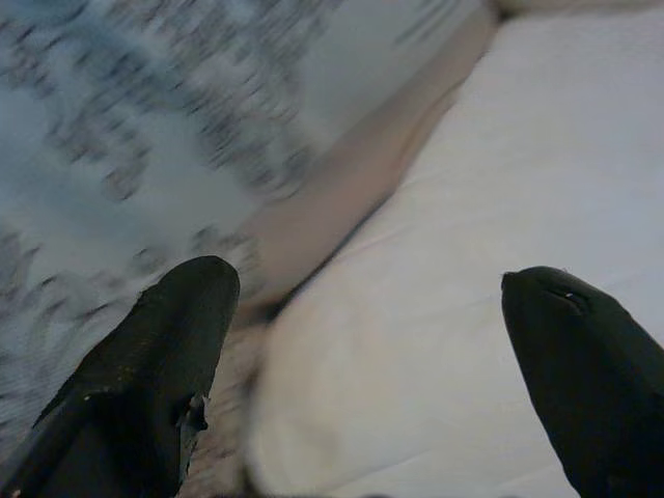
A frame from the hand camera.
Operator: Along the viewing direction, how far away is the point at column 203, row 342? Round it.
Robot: 8 centimeters.
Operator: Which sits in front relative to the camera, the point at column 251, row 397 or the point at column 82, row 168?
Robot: The point at column 82, row 168.
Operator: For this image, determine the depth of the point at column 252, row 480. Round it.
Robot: 28 centimeters.
